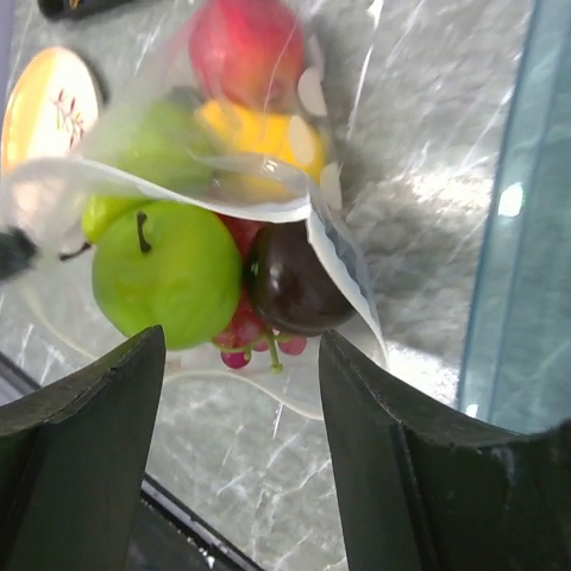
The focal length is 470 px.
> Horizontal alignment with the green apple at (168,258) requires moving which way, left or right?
left
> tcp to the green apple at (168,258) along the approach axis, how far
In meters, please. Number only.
0.071
